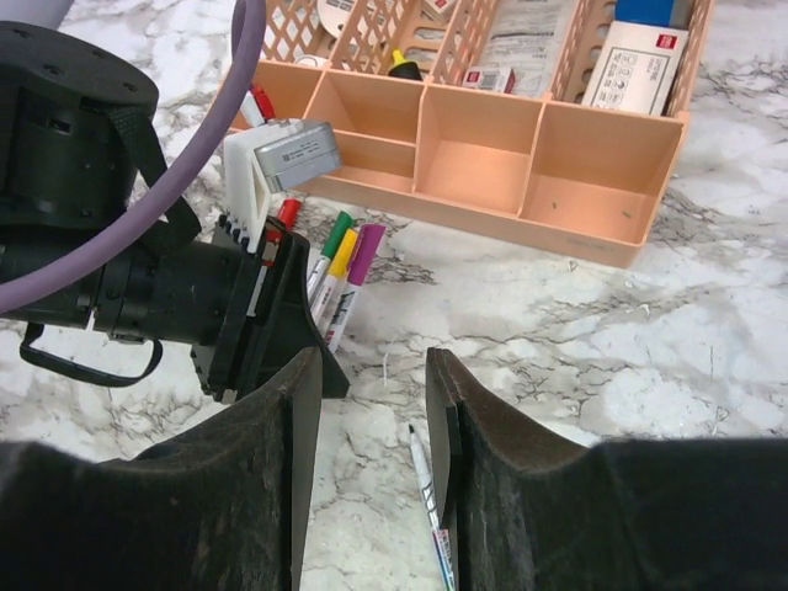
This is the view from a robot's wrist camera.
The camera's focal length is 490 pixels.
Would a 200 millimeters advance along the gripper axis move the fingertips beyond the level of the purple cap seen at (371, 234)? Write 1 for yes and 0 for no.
1
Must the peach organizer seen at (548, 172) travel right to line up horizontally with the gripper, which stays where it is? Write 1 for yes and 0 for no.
0
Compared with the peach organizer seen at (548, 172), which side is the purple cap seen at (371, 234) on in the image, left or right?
left
